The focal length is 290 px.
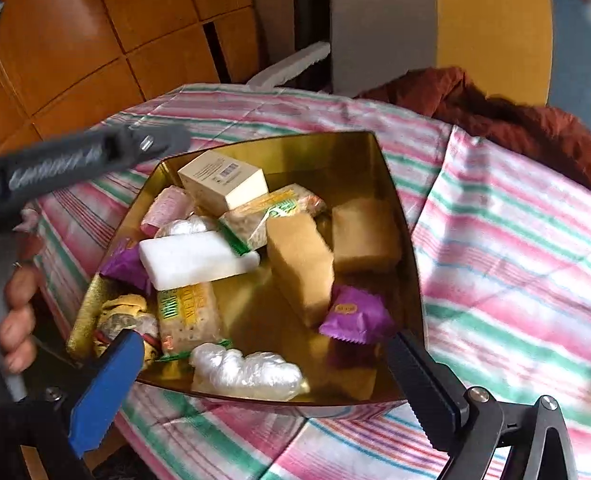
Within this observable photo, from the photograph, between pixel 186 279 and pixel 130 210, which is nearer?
pixel 186 279

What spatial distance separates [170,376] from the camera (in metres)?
0.211

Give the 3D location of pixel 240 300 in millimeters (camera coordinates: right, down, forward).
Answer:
(-49, 54, 254)

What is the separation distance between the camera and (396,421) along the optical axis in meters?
0.169

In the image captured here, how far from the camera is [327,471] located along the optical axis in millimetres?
152

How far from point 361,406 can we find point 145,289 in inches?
8.83

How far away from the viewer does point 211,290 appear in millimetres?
243

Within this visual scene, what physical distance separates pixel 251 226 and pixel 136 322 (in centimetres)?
13.3

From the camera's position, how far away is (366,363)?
0.203m

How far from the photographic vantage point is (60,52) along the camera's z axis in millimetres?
510

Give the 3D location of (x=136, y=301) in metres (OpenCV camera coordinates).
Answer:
(-0.132, 0.052, 0.216)

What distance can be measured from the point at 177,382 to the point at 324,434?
0.125 m

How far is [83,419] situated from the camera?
0.177ft

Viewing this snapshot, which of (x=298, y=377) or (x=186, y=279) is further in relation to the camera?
(x=186, y=279)

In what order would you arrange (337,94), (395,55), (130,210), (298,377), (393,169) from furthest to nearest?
(337,94) → (395,55) → (393,169) → (130,210) → (298,377)

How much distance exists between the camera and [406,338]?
0.103 m

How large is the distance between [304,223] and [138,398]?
0.206 metres
